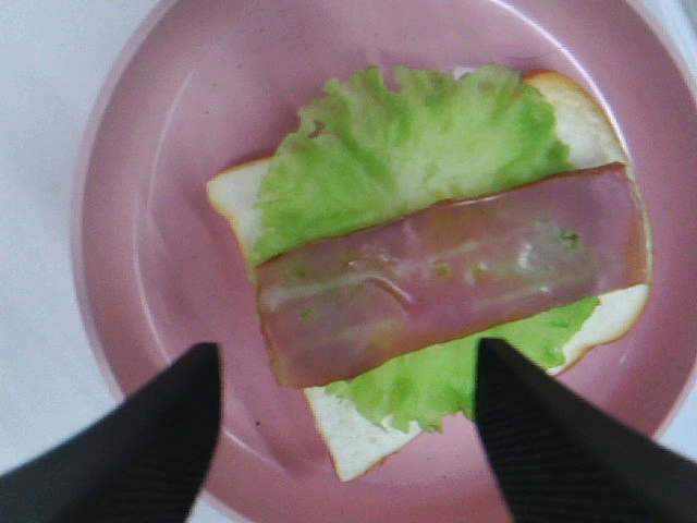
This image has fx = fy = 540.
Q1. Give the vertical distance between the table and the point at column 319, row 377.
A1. 38 mm

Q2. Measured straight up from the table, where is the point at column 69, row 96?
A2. 0 mm

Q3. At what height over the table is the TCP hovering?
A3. 77 mm

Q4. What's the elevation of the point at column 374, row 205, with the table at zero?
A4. 32 mm

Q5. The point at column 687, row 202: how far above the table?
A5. 22 mm

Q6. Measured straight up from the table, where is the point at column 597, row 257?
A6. 34 mm

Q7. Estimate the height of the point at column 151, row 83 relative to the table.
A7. 18 mm

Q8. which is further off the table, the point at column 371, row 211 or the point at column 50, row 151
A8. the point at column 371, row 211

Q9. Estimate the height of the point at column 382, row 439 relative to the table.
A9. 28 mm

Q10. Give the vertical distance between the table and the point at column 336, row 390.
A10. 29 mm

